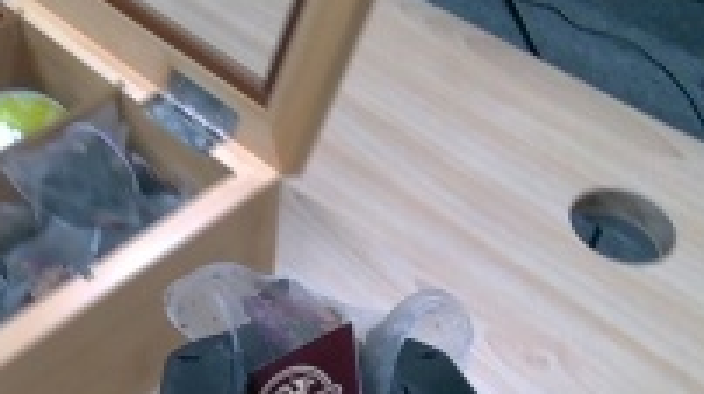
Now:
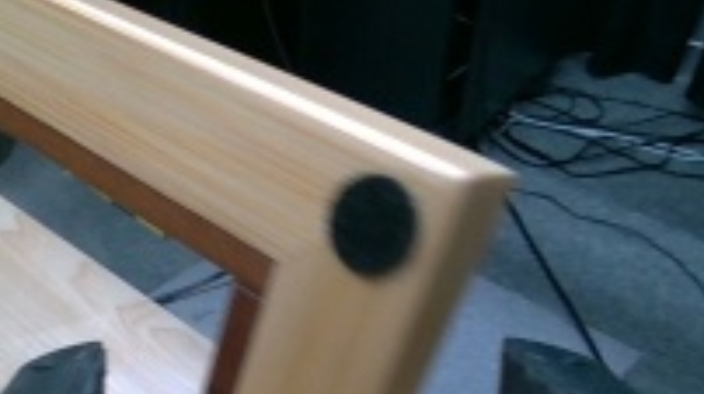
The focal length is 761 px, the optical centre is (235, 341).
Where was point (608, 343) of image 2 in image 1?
hidden
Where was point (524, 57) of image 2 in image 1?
out of view
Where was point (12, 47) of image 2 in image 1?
out of view
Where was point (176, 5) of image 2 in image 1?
out of view
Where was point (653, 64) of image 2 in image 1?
out of view
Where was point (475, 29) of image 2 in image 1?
out of view
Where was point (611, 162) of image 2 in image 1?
out of view
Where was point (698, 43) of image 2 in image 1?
out of view
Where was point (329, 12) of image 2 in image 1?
out of view
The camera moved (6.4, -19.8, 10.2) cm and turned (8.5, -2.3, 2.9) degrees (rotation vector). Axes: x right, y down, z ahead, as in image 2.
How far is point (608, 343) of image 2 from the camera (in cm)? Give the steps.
Same point in image 1: hidden, so can't triangulate
Estimated depth: about 127.3 cm
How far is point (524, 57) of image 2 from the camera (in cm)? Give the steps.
Same point in image 1: out of view, so can't triangulate
Estimated depth: about 161.5 cm
